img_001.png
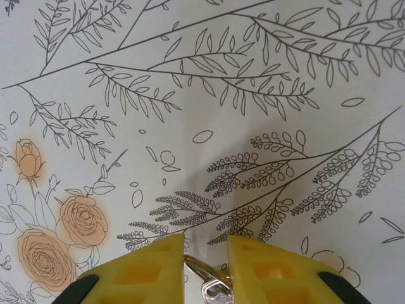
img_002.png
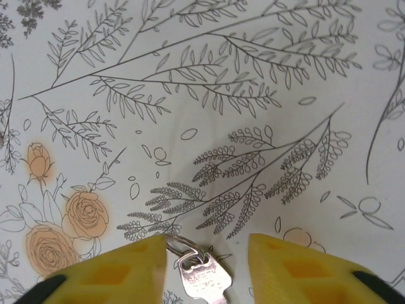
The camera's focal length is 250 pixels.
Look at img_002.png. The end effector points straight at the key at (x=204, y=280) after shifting 0.00 metres to the left and 0.03 metres down.
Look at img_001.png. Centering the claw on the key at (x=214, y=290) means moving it 0.00 metres to the right and 0.02 metres down.
